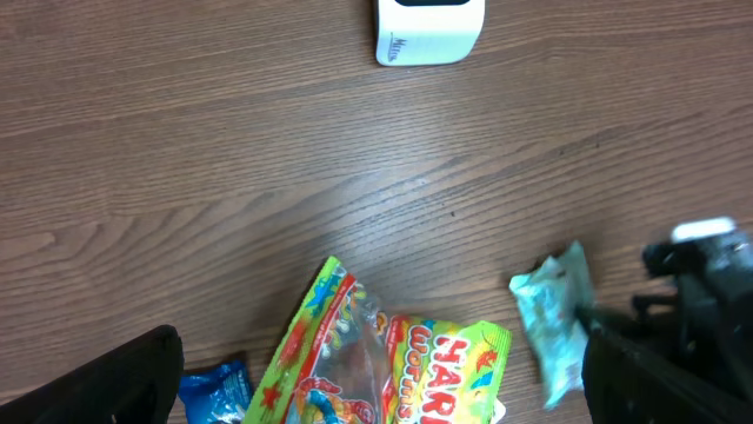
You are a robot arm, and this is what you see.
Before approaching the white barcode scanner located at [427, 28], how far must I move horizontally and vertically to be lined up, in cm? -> 4.1cm right and 7.0cm up
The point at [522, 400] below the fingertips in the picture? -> yes
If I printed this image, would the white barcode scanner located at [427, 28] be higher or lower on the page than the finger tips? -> higher
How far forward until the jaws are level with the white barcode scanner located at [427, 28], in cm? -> 27.5cm
